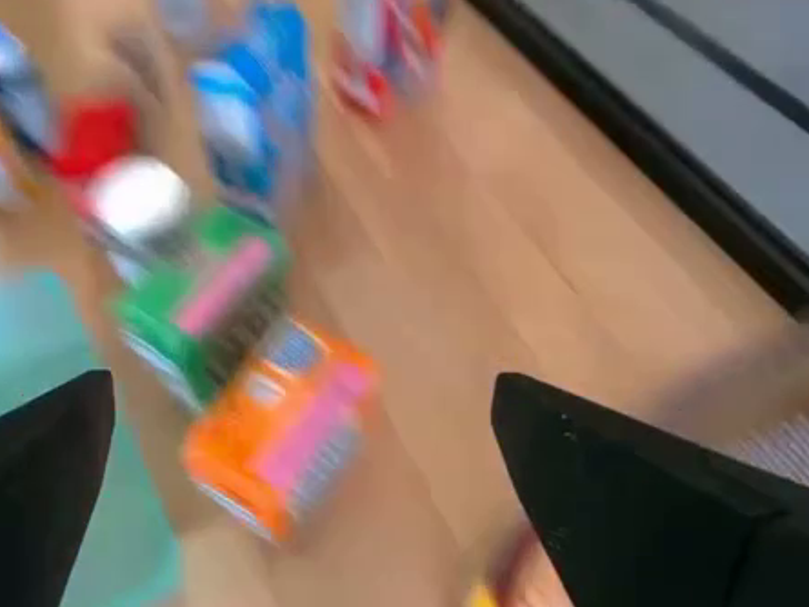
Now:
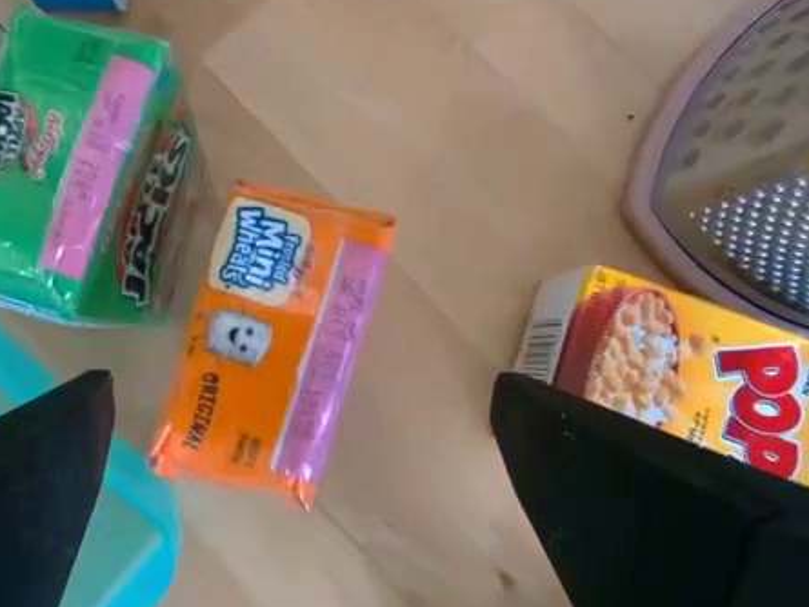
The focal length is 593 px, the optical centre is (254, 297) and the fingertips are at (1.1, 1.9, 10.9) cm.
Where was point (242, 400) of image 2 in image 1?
[251, 424]
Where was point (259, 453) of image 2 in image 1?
[249, 457]
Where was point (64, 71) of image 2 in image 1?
[223, 235]
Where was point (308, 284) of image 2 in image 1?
[315, 375]
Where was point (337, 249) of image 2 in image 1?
[337, 362]
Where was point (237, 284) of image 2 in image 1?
[273, 362]
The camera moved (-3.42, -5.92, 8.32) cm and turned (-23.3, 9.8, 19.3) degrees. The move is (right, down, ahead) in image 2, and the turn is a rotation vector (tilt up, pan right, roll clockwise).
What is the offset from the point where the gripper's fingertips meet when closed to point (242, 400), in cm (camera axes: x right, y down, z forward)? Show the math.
Same point in image 1: (251, 424)
Lens distortion: small
With the camera's turn undone = (251, 424) rotated by (23.3, -9.8, -19.3) degrees = (151, 195)
Shift in y = 195 - 400 = -205 px
Pixels from centre = 195 - 297 = -102 px
Depth = (focal length * move down - pixels from centre * move ahead) / shift = (593 * (-5.92) - (-102) * 8.32) / (-205) = (-3510.56 - (-848.64)) / (-205) = -2661.92 / (-205) = 13.0 cm
Right of the camera = (x - centre x) * depth / focal length = (242 - 254) * 13.0 / 593 = -0.3 cm
Down from the camera = (y - centre y) * depth / focal length = (400 - 297) * 13.0 / 593 = 2.3 cm
Offset = (right, down, depth) - fingertips = (-0.3, 2.3, 13.0) - (1.1, 1.9, 10.9) = (-1.4, 0.4, 2.1) cm
Between the fingers? no
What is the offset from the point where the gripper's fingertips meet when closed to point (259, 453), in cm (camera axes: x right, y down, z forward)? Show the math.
Same point in image 1: (249, 457)
Lens distortion: small
With the camera's turn undone = (249, 457) rotated by (23.3, -9.8, -19.3) degrees = (161, 226)
Shift in y = 226 - 453 = -227 px
Pixels from centre = 226 - 297 = -71 px
Depth = (focal length * move down - pixels from centre * move ahead) / shift = (593 * (-5.92) - (-71) * 8.32) / (-227) = (-3510.56 - (-590.72)) / (-227) = -2919.84 / (-227) = 12.9 cm
Right of the camera = (x - centre x) * depth / focal length = (259 - 254) * 12.9 / 593 = 0.1 cm
Down from the camera = (y - centre y) * depth / focal length = (453 - 297) * 12.9 / 593 = 3.4 cm
Offset = (right, down, depth) - fingertips = (0.1, 3.4, 12.9) - (1.1, 1.9, 10.9) = (-1.0, 1.5, 2.0) cm
Between the fingers? no
